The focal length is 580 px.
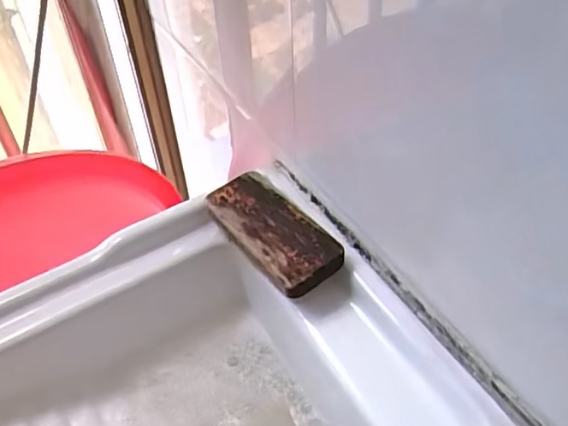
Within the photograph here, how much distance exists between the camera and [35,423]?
521mm

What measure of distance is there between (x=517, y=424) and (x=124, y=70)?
66.8cm

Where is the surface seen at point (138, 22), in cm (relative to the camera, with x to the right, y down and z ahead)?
(-18.8, -24.6, 75.4)

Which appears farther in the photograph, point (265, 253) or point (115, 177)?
point (115, 177)

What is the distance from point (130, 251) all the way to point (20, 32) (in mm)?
1865

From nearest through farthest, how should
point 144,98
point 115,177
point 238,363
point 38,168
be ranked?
point 238,363 < point 38,168 < point 115,177 < point 144,98

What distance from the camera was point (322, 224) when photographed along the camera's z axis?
1.719 ft

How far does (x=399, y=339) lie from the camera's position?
466 mm

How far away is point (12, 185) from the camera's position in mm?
639

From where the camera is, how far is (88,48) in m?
0.740

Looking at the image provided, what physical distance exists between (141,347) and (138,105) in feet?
1.424

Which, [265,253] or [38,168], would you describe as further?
[38,168]

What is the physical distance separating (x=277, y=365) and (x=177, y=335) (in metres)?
0.106

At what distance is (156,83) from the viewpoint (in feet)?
2.827

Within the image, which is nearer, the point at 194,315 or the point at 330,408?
the point at 330,408

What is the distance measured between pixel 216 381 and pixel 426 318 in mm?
215

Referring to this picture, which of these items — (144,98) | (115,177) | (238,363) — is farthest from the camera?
(144,98)

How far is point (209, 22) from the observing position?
2.709ft

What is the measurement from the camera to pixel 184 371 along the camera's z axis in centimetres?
56.8

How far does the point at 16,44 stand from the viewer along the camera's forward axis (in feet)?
6.970

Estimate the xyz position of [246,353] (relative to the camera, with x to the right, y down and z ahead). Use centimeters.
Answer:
(-3.7, 13.8, 57.2)

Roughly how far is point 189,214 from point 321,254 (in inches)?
5.75

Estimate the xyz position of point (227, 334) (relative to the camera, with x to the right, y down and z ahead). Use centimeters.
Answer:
(-5.7, 12.3, 59.4)
